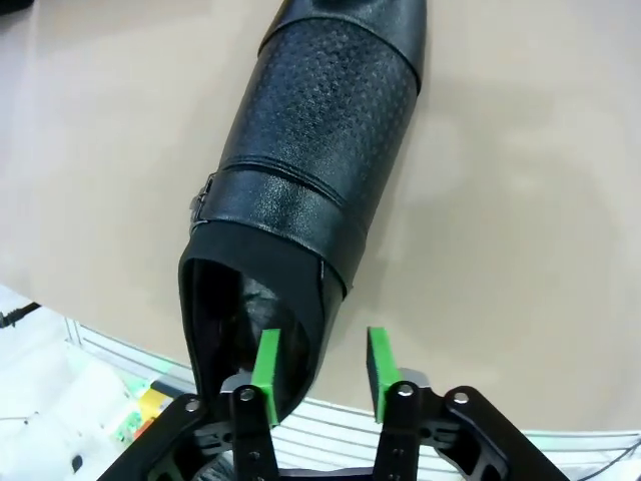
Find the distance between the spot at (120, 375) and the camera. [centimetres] 54.1 cm
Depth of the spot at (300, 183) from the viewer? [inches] 5.2 in
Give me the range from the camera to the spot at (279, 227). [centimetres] 12.8 cm
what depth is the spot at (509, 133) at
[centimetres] 17.2 cm
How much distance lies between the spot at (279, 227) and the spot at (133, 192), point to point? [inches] 7.0 in
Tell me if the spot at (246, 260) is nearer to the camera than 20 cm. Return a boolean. true
